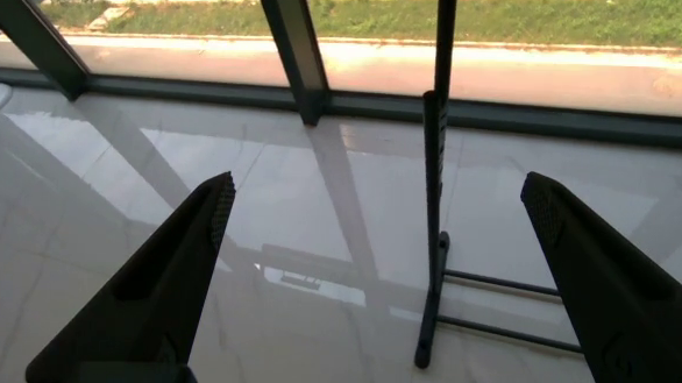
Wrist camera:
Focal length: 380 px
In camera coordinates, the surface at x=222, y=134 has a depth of 1257 millimeters.
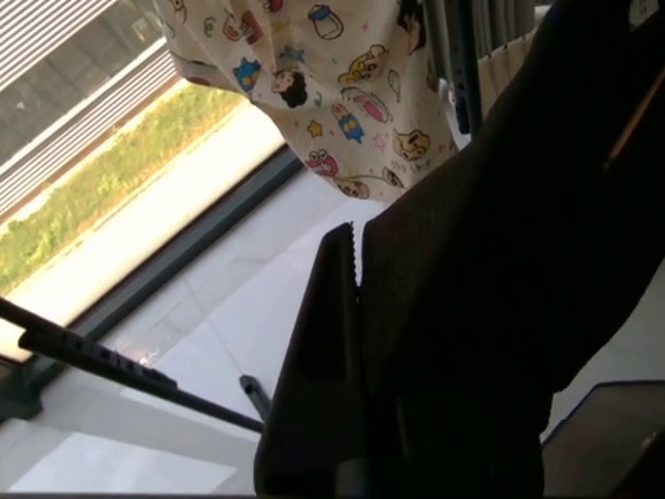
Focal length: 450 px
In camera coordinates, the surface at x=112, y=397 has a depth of 1029 millimeters.
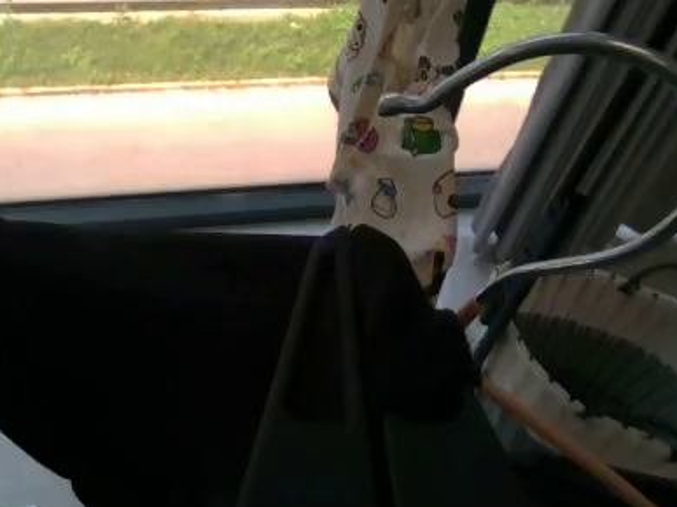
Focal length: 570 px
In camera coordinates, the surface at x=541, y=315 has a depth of 983 millimeters.
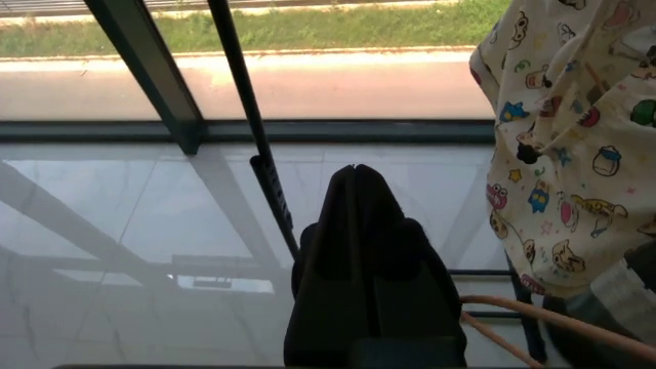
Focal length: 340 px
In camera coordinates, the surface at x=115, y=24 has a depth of 801 millimeters.
